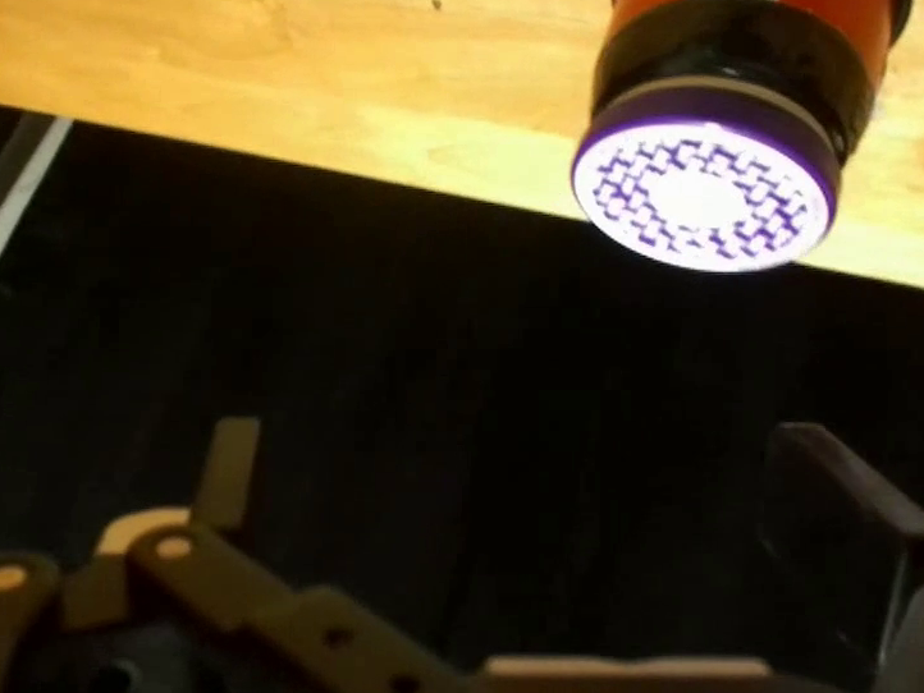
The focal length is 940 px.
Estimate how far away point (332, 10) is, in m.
0.44
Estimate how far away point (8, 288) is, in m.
0.91
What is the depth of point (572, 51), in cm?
40.6
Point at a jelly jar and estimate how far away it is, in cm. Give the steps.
Position in the image: (744, 26)
Opposite edges: (611, 20), (884, 79)
Apparent size = √((884 - 611)² + (79 - 20)²) = 279 px
Actual size ≈ 6.9 cm
Distance = focal length × actual size / apparent size = 940 × 6.9 / 279 = 23.2 cm
